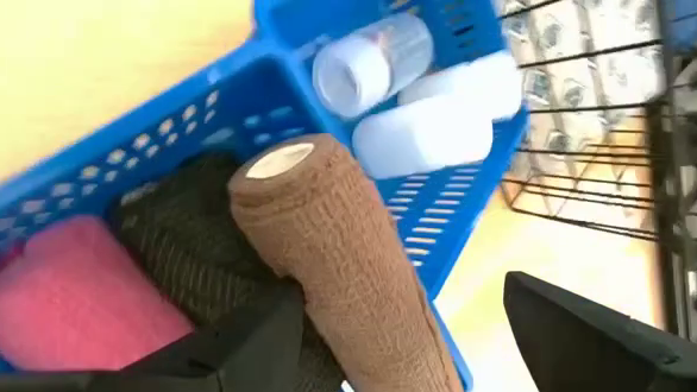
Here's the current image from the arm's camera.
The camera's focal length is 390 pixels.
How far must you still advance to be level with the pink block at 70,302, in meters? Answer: 0.016
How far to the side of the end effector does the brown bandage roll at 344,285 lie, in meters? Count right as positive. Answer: -0.017
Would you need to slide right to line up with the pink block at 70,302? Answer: no
